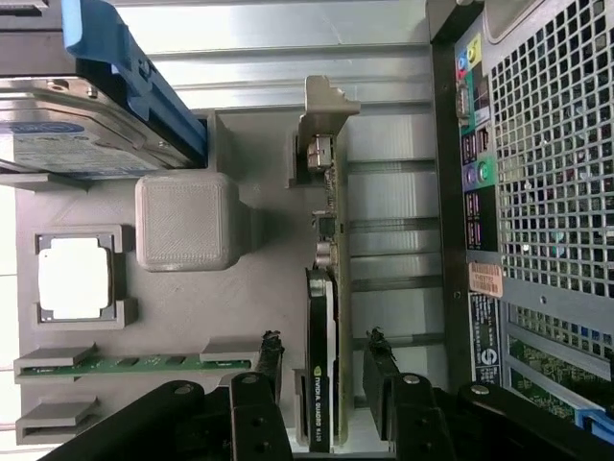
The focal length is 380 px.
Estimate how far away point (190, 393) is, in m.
0.098
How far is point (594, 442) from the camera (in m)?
0.078
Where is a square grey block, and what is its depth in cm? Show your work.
Position in the image: (181, 220)
Edges: (198, 170), (198, 271)
Size in pixels = 271 - 170 = 101 px
Physical size ≈ 3.0 cm
Depth = focal length · physical size / size in pixels = 380 · 3.0 / 101 = 11.3 cm
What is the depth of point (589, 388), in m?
0.148
